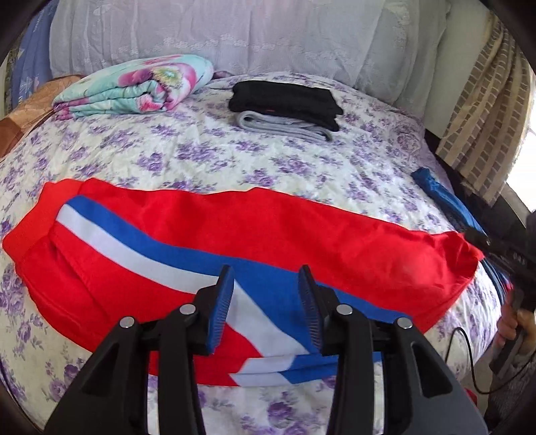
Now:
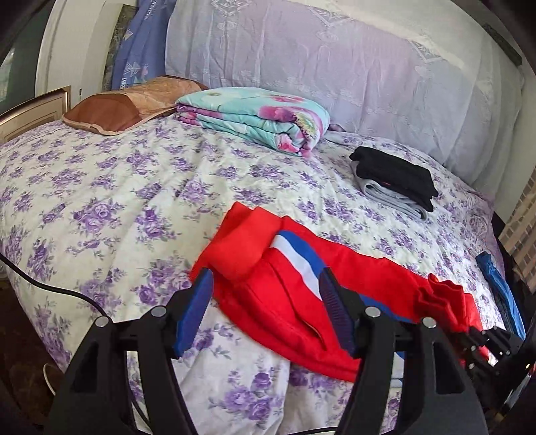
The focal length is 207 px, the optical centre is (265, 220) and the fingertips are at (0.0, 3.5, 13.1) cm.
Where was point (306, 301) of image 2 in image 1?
[98, 275]
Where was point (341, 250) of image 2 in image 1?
[162, 198]
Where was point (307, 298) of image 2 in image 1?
[99, 270]
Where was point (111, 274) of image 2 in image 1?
out of view
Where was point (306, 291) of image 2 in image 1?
[99, 262]
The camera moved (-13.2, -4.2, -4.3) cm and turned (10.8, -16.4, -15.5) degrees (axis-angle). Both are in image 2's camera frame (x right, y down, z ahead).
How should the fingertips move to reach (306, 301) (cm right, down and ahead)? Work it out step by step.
Same point in image 1: (98, 275)
Lens distortion: too large to triangulate
Depth ≈ 17.9 cm
Right of the camera ≈ 3.8 cm
Down from the camera ≈ 7.6 cm
From the fingertips = (right, down, depth) − fingertips = (3.8, 7.6, 17.9) − (0.0, 3.5, 13.1) = (3.8, 4.1, 4.8) cm
Between the fingers? no
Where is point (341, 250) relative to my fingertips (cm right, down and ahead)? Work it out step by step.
Same point in image 1: (162, 198)
Lens distortion: too large to triangulate
Depth ≈ 24.2 cm
Right of the camera ≈ 9.4 cm
Down from the camera ≈ 3.7 cm
From the fingertips = (right, down, depth) − fingertips = (9.4, 3.7, 24.2) − (0.0, 3.5, 13.1) = (9.4, 0.2, 11.1) cm
Between the fingers? no
